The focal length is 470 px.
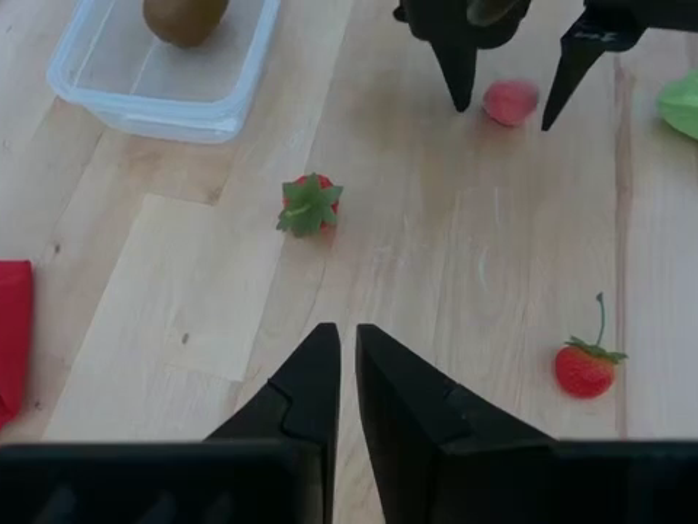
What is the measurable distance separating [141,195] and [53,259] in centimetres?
6.4

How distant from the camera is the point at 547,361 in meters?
0.253

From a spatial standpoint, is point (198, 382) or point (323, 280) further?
point (323, 280)

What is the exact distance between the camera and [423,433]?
6.3 cm

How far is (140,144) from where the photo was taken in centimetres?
29.8

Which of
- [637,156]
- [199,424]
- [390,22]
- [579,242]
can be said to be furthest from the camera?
[390,22]

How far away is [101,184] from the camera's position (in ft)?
0.935

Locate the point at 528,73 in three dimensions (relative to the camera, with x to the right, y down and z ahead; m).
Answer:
(0.121, -0.128, 0.332)

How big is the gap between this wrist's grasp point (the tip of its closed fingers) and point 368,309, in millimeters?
151

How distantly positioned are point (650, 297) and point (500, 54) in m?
0.187

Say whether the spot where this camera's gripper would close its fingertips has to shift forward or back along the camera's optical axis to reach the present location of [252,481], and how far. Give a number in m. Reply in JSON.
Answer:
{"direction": "back", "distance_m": 0.075}

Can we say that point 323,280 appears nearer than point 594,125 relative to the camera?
Yes

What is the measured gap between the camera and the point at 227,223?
0.278m

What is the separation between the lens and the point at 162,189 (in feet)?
0.935

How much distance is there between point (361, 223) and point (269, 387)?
0.701 ft

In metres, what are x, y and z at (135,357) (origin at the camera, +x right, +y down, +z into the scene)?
(-0.115, 0.051, 0.244)

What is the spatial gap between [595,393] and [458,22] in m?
0.184

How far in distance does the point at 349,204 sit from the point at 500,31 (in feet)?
0.396

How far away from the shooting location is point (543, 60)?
1.106ft

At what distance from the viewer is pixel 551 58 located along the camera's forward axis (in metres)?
0.338

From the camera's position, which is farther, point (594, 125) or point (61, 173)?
point (594, 125)

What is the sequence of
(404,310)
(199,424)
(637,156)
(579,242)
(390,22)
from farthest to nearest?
(390,22) > (637,156) > (579,242) > (404,310) > (199,424)

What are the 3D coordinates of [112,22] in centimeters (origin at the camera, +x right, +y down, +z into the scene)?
(-15.7, -15.9, 29.8)

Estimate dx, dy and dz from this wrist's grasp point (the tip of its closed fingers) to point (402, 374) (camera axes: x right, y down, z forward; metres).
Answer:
(0.008, -0.002, -0.031)

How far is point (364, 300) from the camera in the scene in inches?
10.33

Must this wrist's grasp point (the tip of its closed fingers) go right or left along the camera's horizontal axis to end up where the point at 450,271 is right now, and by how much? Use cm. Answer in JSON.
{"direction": "right", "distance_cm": 5.6}

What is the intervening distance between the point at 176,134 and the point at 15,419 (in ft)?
0.615
